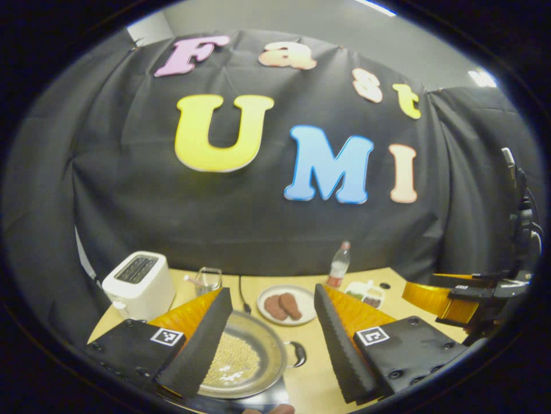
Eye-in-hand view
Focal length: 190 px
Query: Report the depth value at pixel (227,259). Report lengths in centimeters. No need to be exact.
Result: 66 centimeters
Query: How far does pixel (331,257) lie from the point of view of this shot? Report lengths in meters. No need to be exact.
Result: 0.73 meters
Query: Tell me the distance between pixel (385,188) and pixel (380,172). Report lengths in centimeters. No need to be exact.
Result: 8 centimeters
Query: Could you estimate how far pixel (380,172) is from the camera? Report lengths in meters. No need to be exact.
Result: 0.66 meters
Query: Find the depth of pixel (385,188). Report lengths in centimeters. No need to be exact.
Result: 68 centimeters
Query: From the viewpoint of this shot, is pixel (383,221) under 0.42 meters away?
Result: no
